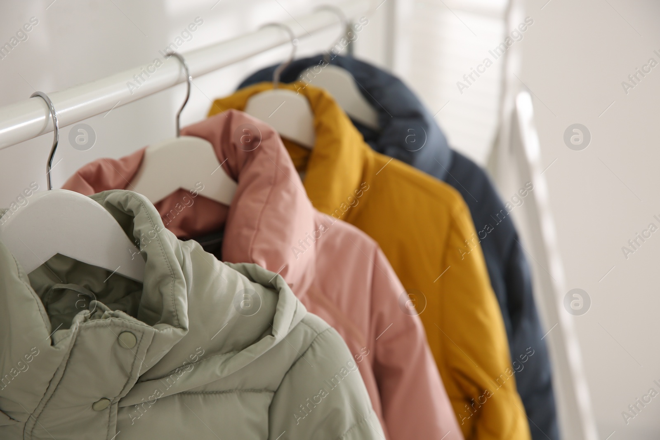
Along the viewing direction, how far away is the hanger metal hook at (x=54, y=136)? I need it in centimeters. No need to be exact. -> 64cm
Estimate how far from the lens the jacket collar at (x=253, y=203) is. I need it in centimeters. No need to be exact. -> 78cm
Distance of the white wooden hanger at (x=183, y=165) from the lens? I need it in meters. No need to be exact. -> 0.81m
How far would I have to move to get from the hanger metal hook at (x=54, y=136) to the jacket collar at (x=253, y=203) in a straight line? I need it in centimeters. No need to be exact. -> 21cm
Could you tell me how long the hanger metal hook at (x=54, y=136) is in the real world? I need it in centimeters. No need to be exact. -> 8cm
